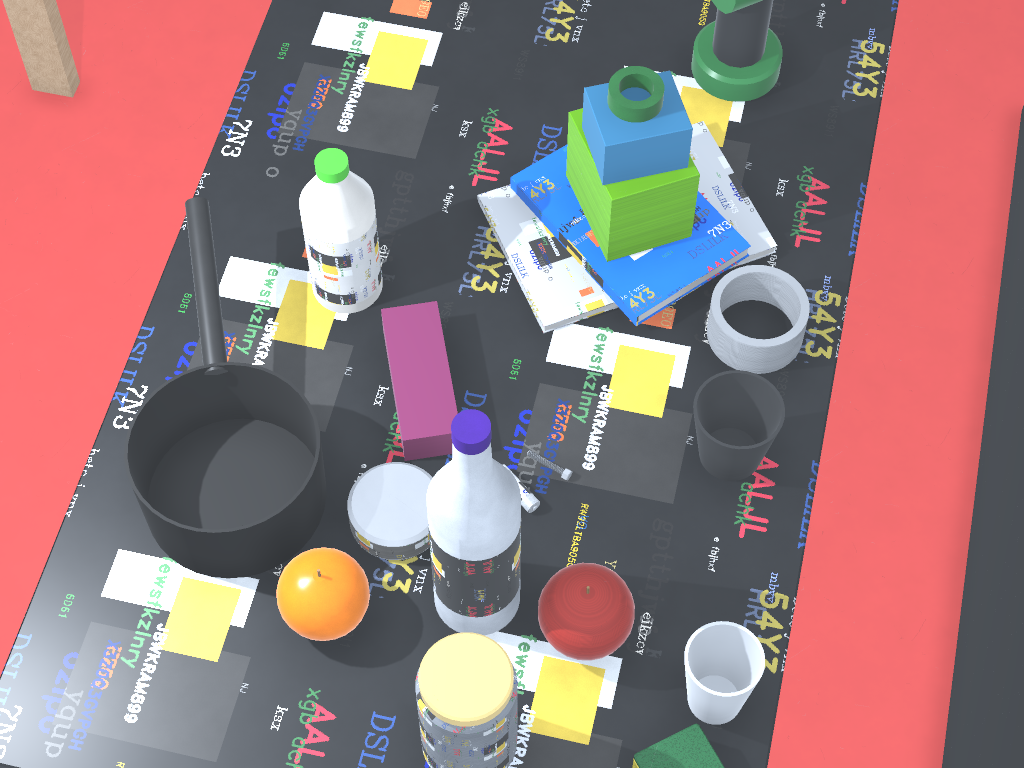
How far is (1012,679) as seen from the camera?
214.6 cm

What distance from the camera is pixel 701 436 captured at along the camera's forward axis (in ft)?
5.48

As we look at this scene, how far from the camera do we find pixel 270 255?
185.3cm

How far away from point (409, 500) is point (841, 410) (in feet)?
4.31

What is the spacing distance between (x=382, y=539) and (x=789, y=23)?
754 millimetres

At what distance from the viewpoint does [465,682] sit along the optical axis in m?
1.46

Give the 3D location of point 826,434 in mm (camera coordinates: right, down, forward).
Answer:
(472, 76, 2823)

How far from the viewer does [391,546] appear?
5.425 ft

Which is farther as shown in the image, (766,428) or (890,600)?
(890,600)

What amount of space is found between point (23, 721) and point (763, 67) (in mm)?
970

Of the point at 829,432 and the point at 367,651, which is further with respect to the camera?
the point at 829,432

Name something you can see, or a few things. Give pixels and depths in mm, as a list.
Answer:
- jar (467, 703): 1454 mm

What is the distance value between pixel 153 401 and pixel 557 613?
15.98 inches

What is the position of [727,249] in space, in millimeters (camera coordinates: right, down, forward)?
(209, -130, 1822)

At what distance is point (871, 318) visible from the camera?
293.1 cm

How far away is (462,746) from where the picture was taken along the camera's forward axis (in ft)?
4.88

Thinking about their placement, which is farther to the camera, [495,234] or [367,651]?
[495,234]

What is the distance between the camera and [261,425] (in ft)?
5.74
